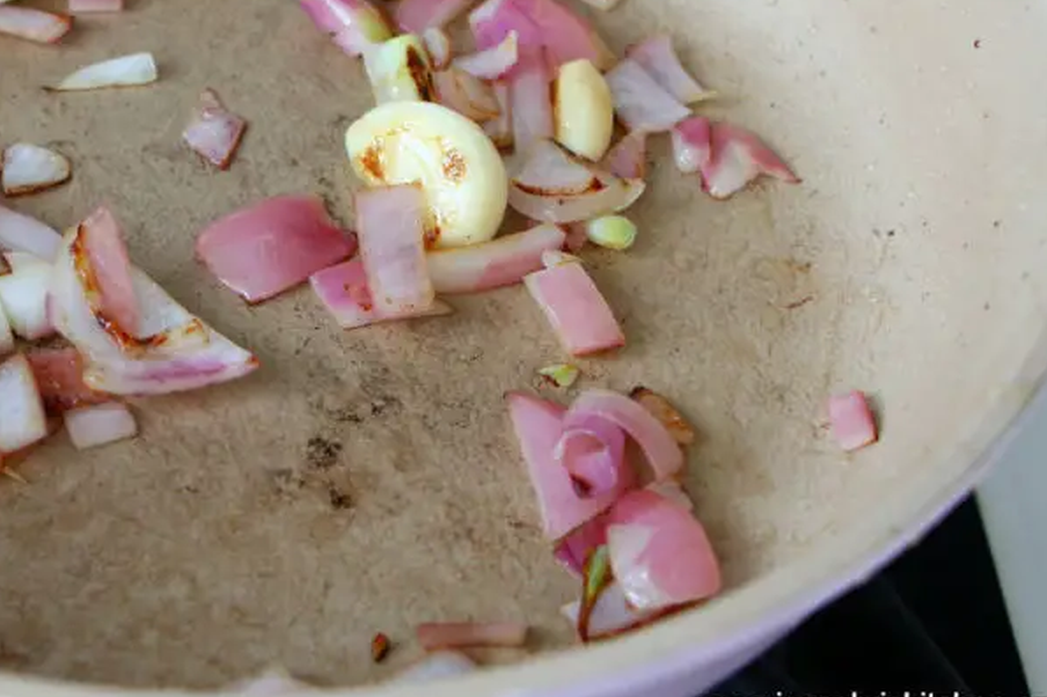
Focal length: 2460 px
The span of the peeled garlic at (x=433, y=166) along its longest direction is 0.9 in.
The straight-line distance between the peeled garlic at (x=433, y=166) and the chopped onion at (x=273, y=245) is 1.0 in.
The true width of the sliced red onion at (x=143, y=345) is 0.6 in.
